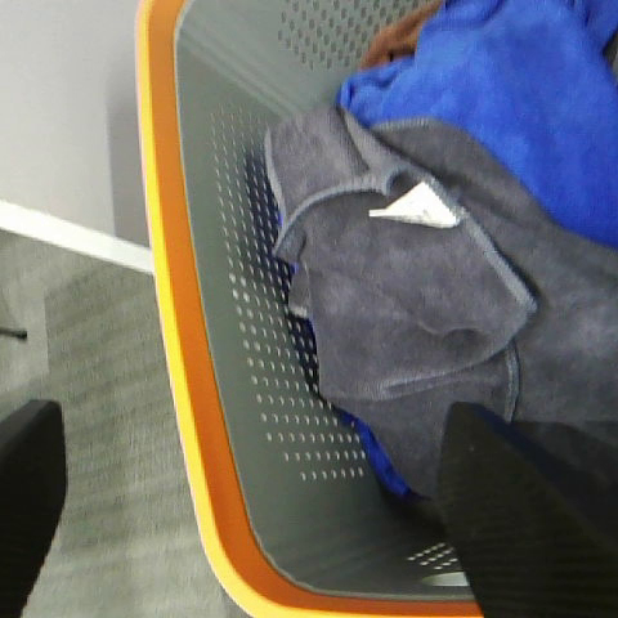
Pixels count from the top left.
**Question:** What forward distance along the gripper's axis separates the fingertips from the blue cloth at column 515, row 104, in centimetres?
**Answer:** Depth-wise, along the approach, the blue cloth at column 515, row 104 lies in front of the fingers by 25.3 centimetres.

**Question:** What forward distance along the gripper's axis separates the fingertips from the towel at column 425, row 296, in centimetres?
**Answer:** Depth-wise, along the approach, the towel at column 425, row 296 lies in front of the fingers by 18.3 centimetres.

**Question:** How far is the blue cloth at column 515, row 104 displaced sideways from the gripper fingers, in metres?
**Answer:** The horizontal offset in the image from the tool tip to the blue cloth at column 515, row 104 is 0.144 metres to the right.

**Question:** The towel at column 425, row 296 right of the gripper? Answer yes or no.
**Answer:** yes

